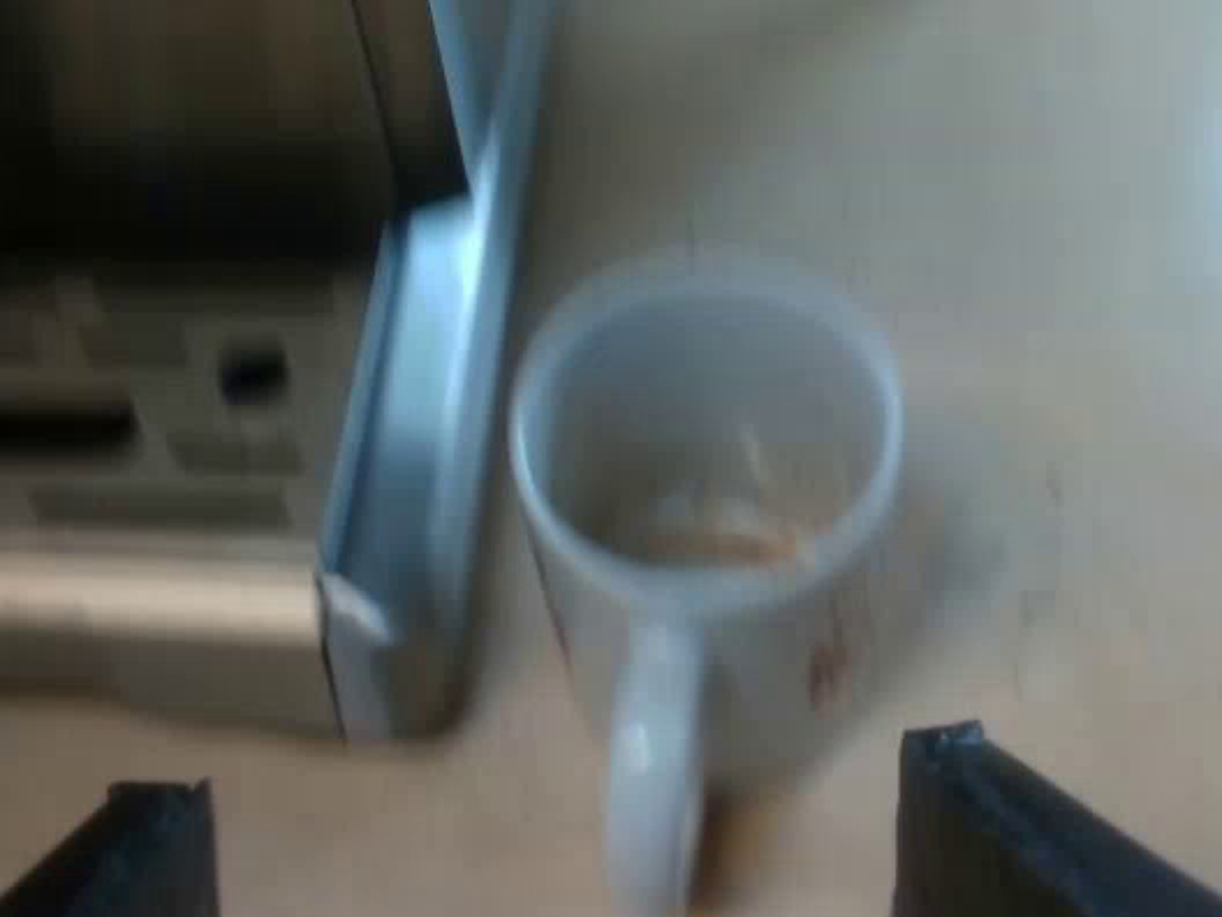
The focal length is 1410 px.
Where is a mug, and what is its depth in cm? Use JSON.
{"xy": [709, 424], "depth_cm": 34.8}
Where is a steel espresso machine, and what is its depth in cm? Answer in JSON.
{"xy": [137, 248], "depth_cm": 39.4}
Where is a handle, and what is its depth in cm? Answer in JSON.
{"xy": [656, 753], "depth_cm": 27.5}
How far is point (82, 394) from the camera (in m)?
0.372
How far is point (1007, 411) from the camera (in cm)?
40.4
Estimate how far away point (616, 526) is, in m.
0.366
